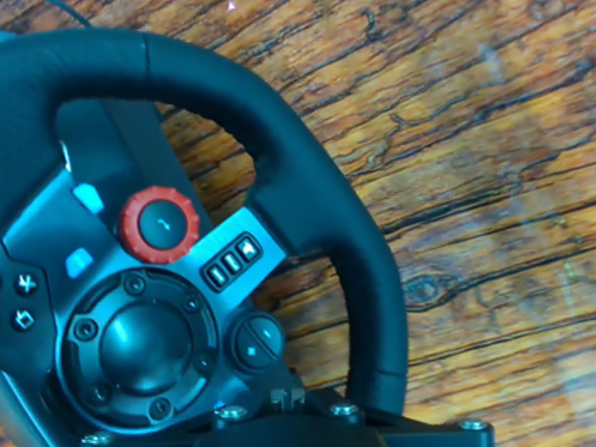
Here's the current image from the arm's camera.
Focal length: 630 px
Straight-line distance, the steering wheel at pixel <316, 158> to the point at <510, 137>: 0.144 m.
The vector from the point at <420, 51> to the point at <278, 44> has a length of 0.087 m.
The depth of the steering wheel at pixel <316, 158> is 0.313 m.
